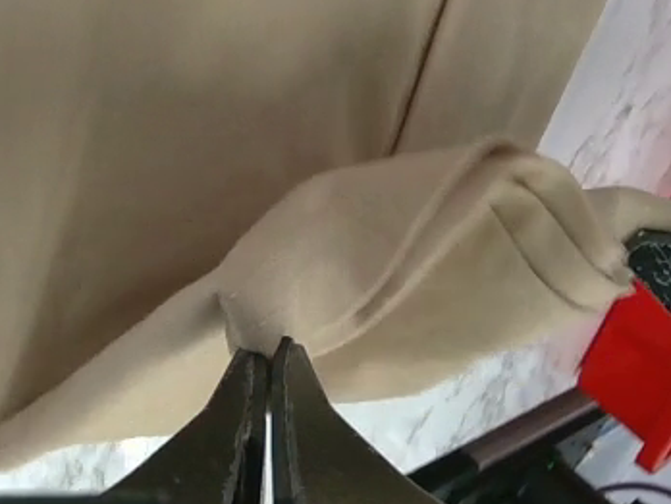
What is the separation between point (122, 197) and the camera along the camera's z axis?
0.654 feet

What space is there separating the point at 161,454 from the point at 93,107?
114 millimetres

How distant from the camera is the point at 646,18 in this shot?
1.101 feet

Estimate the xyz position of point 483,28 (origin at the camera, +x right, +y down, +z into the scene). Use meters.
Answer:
(0.049, -0.076, 0.261)

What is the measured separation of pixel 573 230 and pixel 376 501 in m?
0.185

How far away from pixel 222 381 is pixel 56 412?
10.9 centimetres

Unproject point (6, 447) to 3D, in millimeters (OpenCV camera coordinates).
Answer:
(-95, 56, 209)

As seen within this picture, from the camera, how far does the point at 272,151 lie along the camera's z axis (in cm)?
22.6

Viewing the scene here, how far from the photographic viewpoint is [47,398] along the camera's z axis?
0.682 feet

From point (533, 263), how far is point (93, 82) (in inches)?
5.85

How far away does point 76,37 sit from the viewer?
0.546 feet

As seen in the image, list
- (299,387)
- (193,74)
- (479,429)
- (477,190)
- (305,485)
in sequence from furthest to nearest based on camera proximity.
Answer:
(479,429) → (477,190) → (193,74) → (299,387) → (305,485)

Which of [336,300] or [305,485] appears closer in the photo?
[305,485]

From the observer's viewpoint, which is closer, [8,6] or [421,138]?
[8,6]

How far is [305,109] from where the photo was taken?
8.89 inches

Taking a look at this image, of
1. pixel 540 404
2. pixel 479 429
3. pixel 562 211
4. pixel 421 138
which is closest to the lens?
pixel 562 211

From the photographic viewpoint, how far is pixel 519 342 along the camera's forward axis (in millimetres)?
267

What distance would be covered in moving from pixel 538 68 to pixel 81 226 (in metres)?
0.186

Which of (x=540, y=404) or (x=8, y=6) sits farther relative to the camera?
(x=540, y=404)

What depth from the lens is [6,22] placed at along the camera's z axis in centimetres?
15.5

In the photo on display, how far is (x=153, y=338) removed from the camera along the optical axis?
0.188 meters

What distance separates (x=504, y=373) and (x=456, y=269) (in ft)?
0.790

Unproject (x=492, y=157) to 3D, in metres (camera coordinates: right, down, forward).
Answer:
(0.045, -0.027, 0.224)
